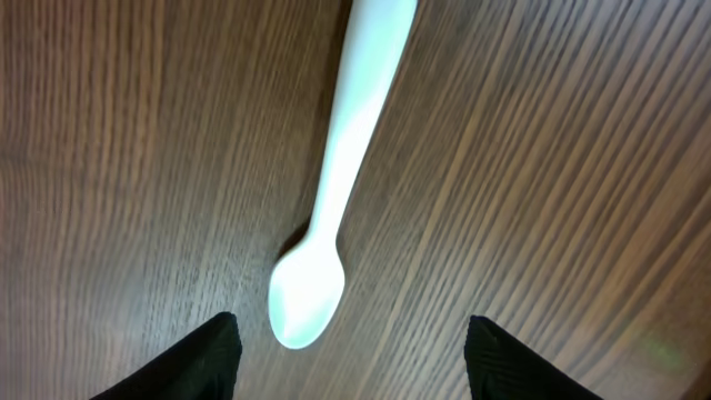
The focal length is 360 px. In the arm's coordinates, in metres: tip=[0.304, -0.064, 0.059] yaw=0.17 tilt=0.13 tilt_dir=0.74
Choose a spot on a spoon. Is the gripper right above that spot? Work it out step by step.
Spoon: at (307, 281)
Going straight down, the gripper lands at: (337, 232)
Error right in the image: about -0.013 m
Error up in the image: about -0.024 m
Image right, in the arm's axes = (cos(yaw), sin(yaw)) = (cos(0.17), sin(0.17)) = (0.986, 0.169)
Image up, in the arm's axes = (-sin(yaw), cos(yaw)) = (-0.169, 0.986)
Move = error right * image right + error up * image up = -0.013 * (0.986, 0.169) + (-0.024) * (-0.169, 0.986) = (-0.009, -0.026) m
Target = tip + move = (0.304, -0.064) + (-0.009, -0.026) = (0.295, -0.090) m
Distance to move = sqrt((-0.009)^2 + (-0.026)^2) = 0.028 m
Lined up (within 0.02 m)? 0.028 >= 0.02, so no
